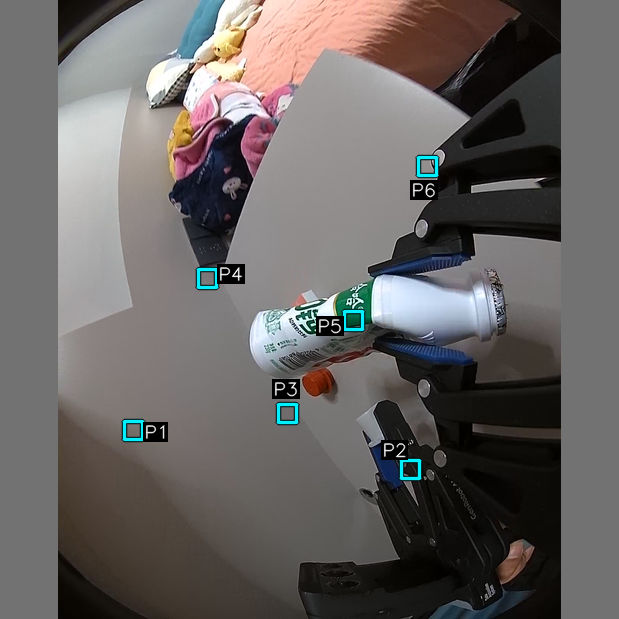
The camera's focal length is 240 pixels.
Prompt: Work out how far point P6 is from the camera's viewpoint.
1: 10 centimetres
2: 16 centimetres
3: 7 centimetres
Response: 2

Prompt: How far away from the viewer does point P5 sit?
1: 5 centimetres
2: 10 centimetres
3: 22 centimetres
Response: 2

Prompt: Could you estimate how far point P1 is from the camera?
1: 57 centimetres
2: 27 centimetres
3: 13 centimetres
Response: 2

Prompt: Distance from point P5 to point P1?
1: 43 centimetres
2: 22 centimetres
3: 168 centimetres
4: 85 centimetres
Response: 1

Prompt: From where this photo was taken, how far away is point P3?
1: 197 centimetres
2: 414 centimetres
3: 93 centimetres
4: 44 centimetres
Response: 4

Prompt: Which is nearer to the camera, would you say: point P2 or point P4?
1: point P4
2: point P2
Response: 2

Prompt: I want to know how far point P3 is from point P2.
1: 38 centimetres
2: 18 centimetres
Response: 1

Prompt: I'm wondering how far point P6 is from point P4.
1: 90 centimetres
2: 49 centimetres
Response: 2

